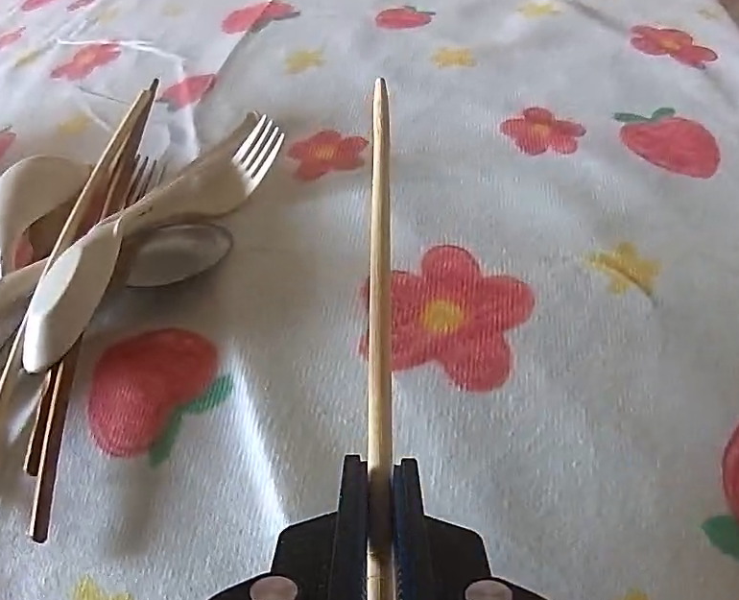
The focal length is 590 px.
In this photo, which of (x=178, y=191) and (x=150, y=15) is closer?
(x=178, y=191)

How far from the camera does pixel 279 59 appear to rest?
12.16 inches

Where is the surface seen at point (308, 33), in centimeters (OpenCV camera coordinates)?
(-3.7, -16.0, 32.8)

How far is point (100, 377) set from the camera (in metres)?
0.185

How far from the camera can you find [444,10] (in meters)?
0.332

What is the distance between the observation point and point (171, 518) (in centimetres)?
15.1

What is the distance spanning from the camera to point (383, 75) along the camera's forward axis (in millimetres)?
285

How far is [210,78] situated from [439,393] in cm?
23.1

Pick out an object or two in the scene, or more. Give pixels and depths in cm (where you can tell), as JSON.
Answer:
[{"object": "worktop", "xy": [575, 88], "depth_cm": 26.4}, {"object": "pale chopstick", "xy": [377, 280]}]

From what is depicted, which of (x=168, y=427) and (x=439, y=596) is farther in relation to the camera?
(x=168, y=427)

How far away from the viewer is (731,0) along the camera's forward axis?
1.700 feet

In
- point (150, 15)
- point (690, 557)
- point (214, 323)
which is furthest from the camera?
point (150, 15)

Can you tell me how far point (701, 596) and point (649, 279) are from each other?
0.106 metres

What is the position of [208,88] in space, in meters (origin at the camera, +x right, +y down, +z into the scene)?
(-0.086, -0.114, 0.296)

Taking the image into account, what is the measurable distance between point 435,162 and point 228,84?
0.440ft

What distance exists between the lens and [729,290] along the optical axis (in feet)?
0.591

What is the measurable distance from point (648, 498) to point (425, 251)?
0.110 metres

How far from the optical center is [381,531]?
10.6 centimetres
